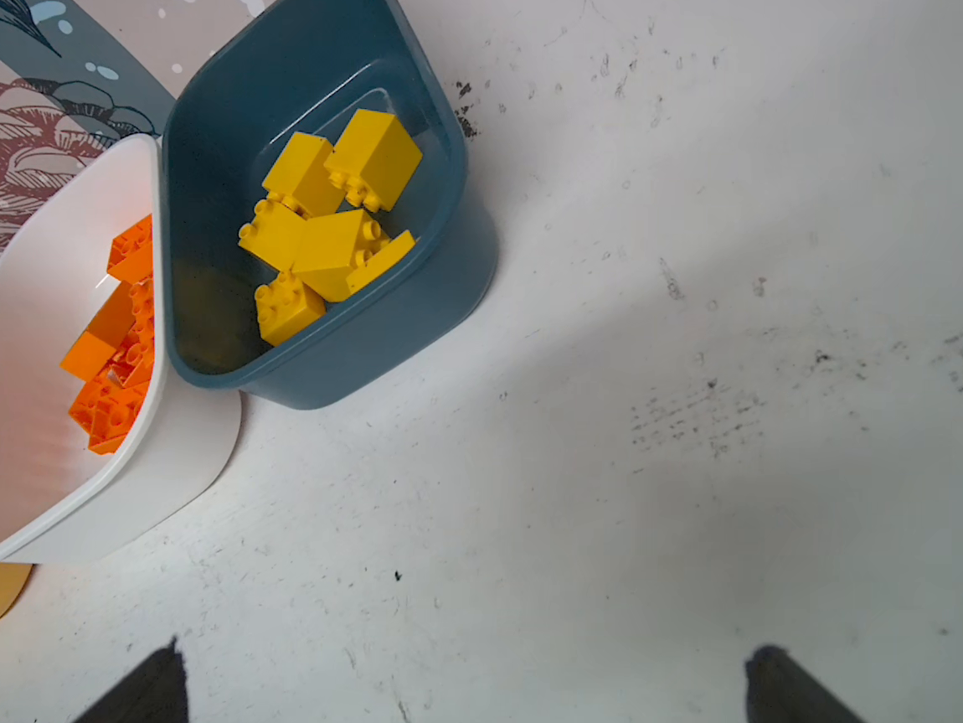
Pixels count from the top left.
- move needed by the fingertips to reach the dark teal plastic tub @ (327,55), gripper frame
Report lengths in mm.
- Left 88 mm / up 84 mm / forward 358 mm.
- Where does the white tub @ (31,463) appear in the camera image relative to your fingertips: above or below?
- Above.
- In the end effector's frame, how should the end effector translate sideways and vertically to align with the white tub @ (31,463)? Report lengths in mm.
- Left 265 mm / down 126 mm.
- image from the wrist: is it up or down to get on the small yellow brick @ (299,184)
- Up.
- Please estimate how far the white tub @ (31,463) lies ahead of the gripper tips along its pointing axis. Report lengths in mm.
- 222 mm.
